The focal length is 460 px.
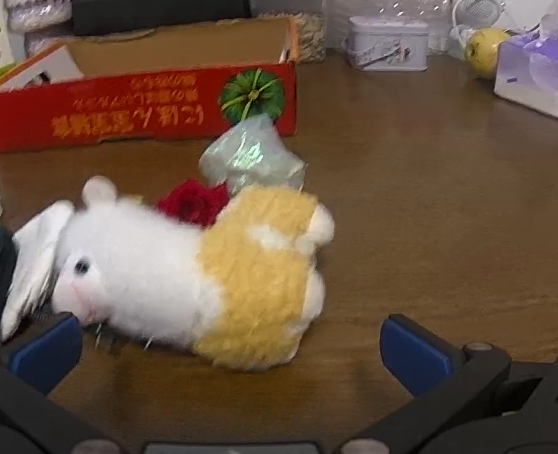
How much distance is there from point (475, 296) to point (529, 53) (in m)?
0.35

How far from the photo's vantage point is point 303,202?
230 mm

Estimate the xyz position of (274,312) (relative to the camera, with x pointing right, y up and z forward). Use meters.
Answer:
(-0.002, -0.034, 0.178)

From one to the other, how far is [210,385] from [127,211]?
0.290 feet

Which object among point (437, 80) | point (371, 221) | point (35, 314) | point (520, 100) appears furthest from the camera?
point (437, 80)

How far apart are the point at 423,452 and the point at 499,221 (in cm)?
27.7

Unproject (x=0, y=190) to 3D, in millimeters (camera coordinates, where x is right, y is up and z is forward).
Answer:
(-252, 32, 360)

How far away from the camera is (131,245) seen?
18.1 cm

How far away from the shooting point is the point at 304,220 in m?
0.22

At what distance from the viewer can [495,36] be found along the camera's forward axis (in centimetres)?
50.7

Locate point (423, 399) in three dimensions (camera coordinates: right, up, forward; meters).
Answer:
(0.025, -0.030, 0.072)

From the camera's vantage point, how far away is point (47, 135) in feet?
1.35

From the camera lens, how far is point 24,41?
23.67 inches

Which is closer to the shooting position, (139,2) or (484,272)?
(484,272)

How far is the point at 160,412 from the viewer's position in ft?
0.62

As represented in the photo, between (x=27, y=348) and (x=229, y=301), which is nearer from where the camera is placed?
(x=27, y=348)

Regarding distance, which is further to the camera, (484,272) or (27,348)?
(484,272)

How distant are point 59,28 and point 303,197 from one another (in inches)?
22.28

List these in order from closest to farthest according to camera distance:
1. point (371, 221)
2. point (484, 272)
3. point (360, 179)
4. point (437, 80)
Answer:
point (484, 272)
point (371, 221)
point (360, 179)
point (437, 80)

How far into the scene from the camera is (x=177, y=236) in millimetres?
189

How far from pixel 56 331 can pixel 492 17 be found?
69.7 centimetres

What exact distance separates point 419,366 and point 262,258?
9.0 cm

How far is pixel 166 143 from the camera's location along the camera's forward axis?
41.1 centimetres
